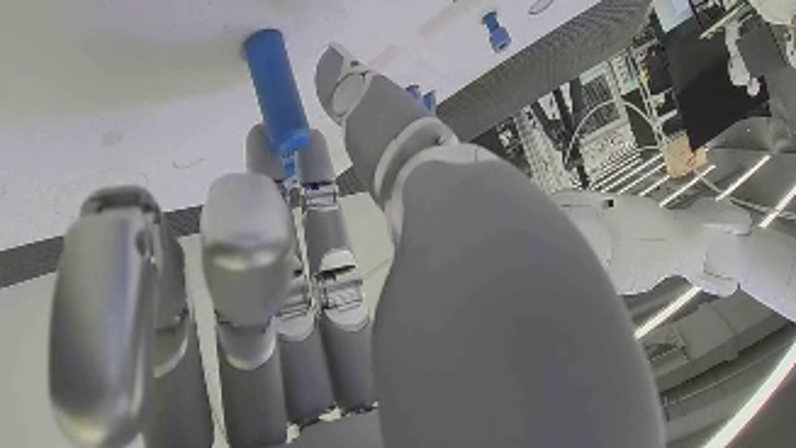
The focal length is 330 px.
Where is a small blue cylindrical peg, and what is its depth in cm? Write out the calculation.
Location: (276, 86)
Endpoints: (258, 30), (294, 152)
Size in the image = √((294 − 258)² + (152 − 30)²) = 127 px
Physical size ≈ 4.5 cm
Distance from the camera = focal length × physical size ÷ size in the image = 330 × 4.5 ÷ 127 = 11.7 cm
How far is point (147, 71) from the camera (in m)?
0.106
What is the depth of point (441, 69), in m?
0.257
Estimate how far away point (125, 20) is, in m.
0.081
